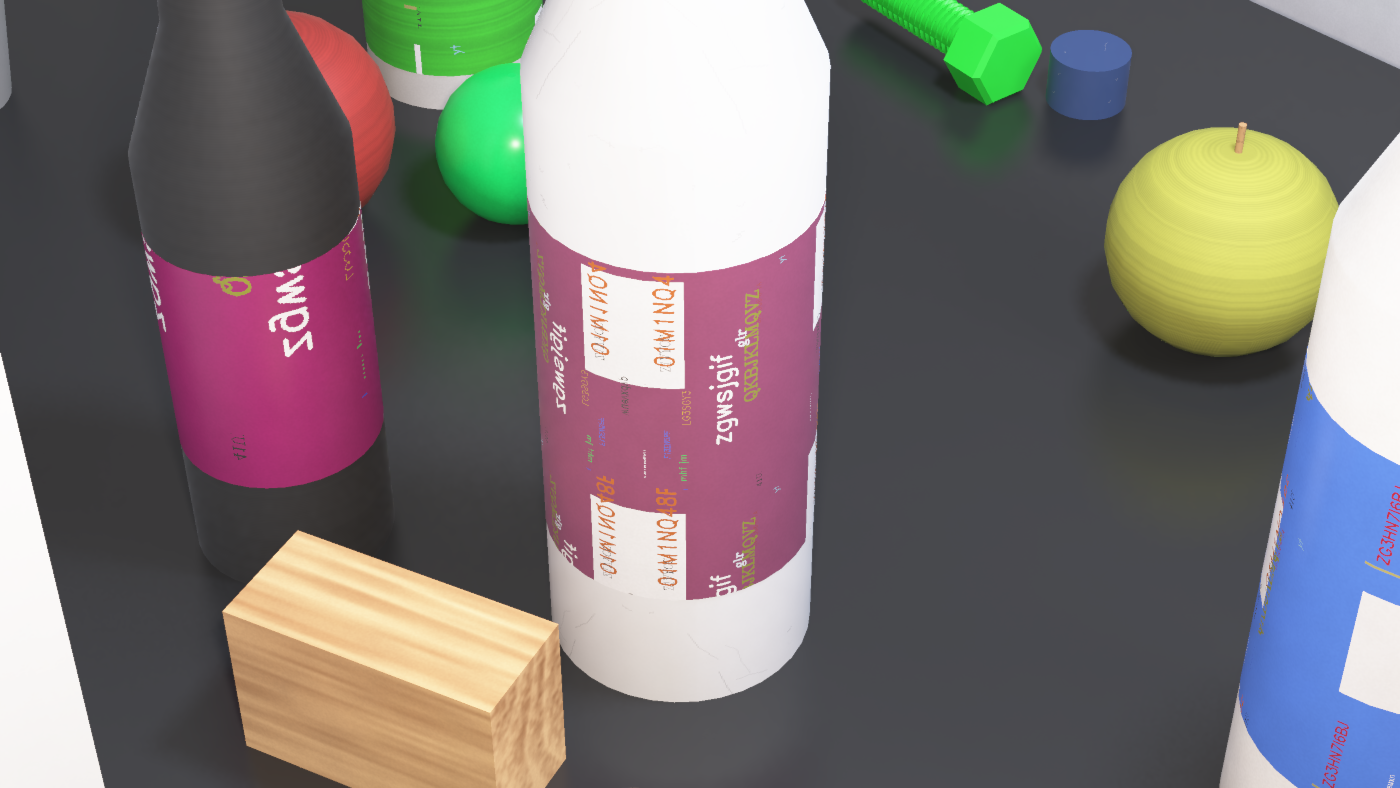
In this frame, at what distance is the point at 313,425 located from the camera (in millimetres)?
671

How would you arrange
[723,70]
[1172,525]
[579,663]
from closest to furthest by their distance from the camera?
[723,70], [579,663], [1172,525]

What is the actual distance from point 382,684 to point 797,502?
0.122 meters

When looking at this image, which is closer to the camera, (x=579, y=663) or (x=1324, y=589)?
(x=1324, y=589)

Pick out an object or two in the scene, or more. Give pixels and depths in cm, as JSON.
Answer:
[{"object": "cylinder", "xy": [1088, 74], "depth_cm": 89.2}]

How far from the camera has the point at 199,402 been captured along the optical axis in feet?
2.191

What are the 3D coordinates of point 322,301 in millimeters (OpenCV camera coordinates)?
(-103, -25, 650)

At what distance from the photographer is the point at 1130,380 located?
30.79 inches

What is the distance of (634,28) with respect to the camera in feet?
1.794

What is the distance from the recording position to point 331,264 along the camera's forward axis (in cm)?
64.6

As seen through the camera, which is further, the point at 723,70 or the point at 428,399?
the point at 428,399

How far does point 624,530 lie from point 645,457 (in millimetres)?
28

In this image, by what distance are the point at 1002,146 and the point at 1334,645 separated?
0.365 m

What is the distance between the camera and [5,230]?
2.788 ft

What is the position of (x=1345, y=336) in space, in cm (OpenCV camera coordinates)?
(14.1, -1.3, 52.0)

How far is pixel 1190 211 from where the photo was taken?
74.9 cm

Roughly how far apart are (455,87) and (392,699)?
35.1 centimetres

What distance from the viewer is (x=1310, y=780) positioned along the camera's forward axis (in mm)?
588
